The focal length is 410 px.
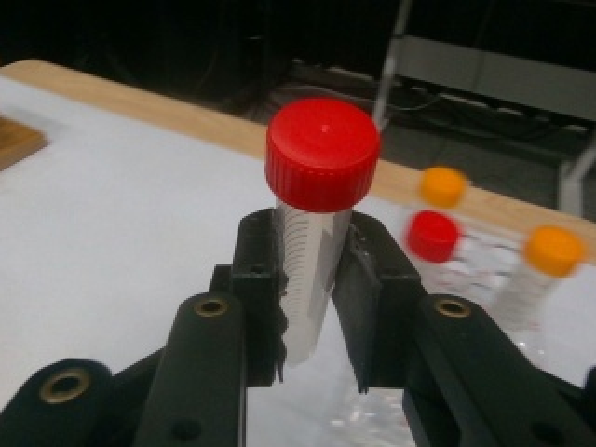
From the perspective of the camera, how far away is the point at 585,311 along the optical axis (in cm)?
30.6

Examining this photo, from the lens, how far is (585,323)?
0.977ft

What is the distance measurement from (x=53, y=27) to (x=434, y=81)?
4.634 ft

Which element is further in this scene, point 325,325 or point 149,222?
point 149,222

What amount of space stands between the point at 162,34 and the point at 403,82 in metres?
1.21

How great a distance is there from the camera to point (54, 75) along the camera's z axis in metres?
0.56

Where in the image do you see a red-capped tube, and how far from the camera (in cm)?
(313, 252), 7.8 cm

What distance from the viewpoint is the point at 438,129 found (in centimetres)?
183.6

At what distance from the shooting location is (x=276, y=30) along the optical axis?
1.65 meters

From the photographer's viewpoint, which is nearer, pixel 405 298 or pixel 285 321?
pixel 405 298

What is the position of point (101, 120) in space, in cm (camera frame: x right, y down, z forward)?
(-22.3, -11.7, 44.3)

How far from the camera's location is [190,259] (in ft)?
0.99

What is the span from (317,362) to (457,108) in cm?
198.6

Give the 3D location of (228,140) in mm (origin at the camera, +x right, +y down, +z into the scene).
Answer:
(-83, -98, 474)

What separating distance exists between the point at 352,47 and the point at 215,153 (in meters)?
1.89

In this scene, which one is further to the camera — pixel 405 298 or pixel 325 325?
pixel 325 325

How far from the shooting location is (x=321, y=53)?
6.974 ft

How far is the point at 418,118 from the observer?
74.55 inches
